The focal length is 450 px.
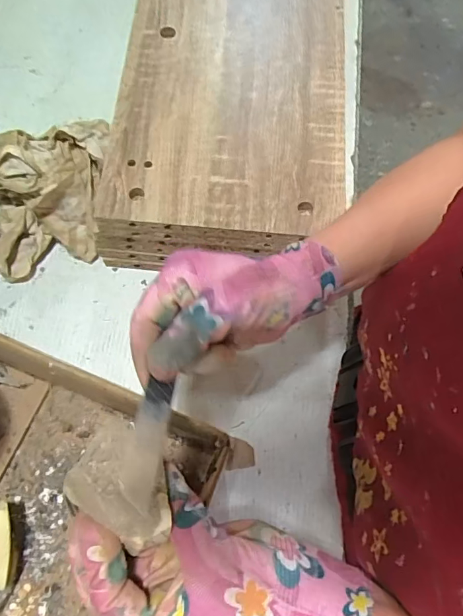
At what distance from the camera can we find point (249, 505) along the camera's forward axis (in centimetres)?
41.6

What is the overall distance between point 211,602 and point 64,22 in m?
0.726

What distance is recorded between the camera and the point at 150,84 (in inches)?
19.48

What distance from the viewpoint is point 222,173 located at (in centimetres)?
45.3

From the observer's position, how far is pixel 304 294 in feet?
0.928

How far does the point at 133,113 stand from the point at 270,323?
316 millimetres

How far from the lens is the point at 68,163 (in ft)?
1.534

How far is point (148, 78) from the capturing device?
496 millimetres

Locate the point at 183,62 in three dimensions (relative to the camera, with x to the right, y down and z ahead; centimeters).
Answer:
(-5.3, -26.3, 51.2)

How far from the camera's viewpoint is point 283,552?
24.2cm

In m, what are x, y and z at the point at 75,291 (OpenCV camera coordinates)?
(-0.171, -0.017, 0.498)

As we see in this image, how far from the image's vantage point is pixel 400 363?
0.269 meters

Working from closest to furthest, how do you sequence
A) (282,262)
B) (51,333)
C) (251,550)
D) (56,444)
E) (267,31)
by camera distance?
1. (251,550)
2. (282,262)
3. (56,444)
4. (51,333)
5. (267,31)

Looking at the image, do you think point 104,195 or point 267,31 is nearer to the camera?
point 104,195

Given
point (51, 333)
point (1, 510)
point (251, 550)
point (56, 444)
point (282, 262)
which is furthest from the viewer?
point (51, 333)

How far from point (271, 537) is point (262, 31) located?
20.32 inches

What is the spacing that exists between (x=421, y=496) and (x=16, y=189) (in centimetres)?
46.7

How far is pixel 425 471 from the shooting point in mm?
232

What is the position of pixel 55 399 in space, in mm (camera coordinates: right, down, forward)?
(-173, 91, 438)

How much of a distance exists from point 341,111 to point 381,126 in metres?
1.498

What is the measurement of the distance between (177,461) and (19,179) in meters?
0.331

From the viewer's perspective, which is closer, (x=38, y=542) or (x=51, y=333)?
(x=38, y=542)

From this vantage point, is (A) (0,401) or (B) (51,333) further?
(B) (51,333)
